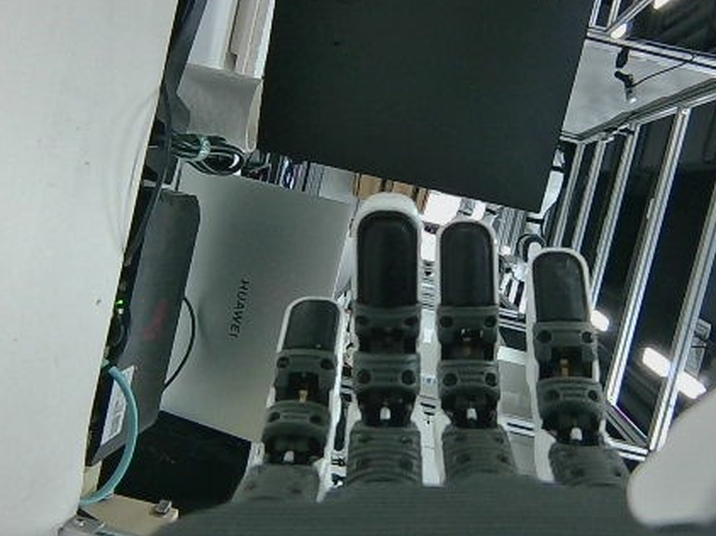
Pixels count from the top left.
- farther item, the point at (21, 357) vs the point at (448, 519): The point at (21, 357).
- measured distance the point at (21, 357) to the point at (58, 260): 6 cm.
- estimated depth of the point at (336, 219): 91 cm.
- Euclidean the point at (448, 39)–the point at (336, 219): 25 cm.
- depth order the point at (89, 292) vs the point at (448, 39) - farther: The point at (448, 39).
